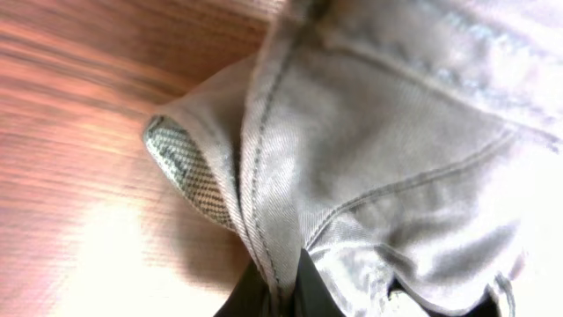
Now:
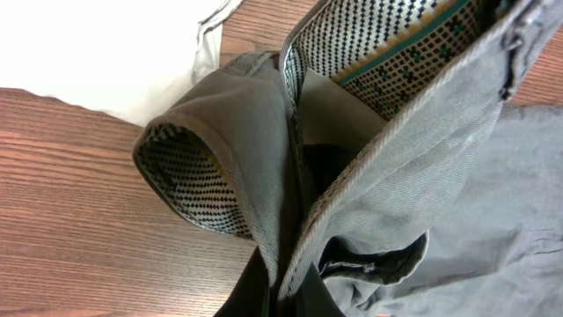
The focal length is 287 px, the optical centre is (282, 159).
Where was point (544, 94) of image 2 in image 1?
out of view
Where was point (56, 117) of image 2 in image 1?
out of view
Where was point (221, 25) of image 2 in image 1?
out of view
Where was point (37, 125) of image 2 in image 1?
out of view
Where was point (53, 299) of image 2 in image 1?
out of view
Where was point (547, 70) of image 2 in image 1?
out of view
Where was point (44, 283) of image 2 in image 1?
out of view
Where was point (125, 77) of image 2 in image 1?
out of view
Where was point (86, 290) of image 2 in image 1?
out of view
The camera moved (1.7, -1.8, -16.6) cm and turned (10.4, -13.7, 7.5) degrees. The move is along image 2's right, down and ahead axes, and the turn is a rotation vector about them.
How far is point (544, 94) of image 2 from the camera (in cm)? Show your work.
Match in image 1: out of view, so can't triangulate
Depth by eye ≈ 32.6 cm
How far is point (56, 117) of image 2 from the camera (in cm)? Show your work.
Match in image 1: out of view, so can't triangulate
Depth by eye ≈ 25.5 cm
